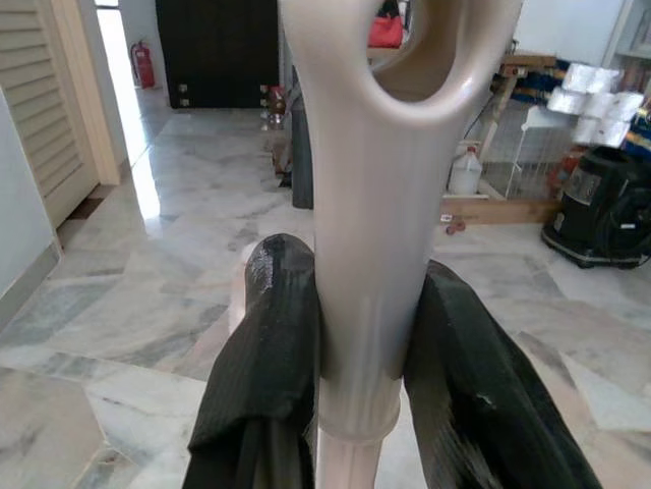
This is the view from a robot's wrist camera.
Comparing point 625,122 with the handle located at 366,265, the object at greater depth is point 625,122.
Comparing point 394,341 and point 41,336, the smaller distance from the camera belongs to point 394,341.
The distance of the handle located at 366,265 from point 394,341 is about 2.1 centimeters.
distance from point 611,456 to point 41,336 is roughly 147.6 centimeters
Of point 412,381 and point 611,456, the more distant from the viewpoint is point 611,456.
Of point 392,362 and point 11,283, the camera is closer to point 392,362.
